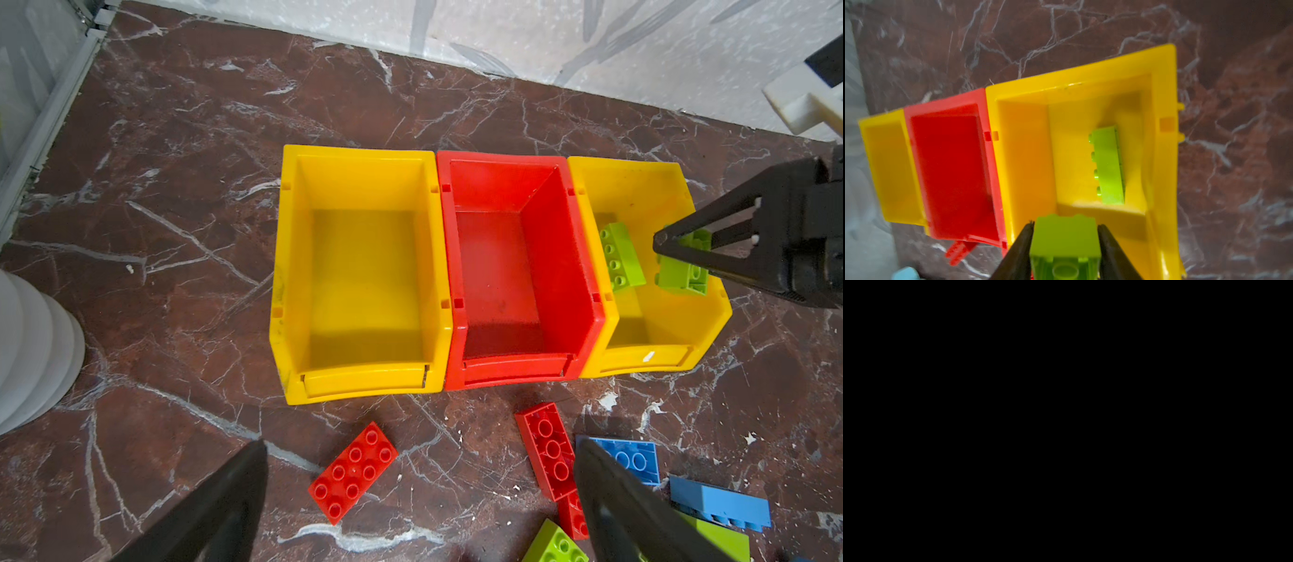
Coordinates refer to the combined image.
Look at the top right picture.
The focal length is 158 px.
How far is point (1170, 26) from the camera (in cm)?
13.1
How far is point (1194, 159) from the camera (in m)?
0.139
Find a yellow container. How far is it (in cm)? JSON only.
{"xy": [1165, 79], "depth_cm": 7.5}
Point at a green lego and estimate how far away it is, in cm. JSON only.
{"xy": [1064, 242], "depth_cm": 7.6}
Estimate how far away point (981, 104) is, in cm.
12.4
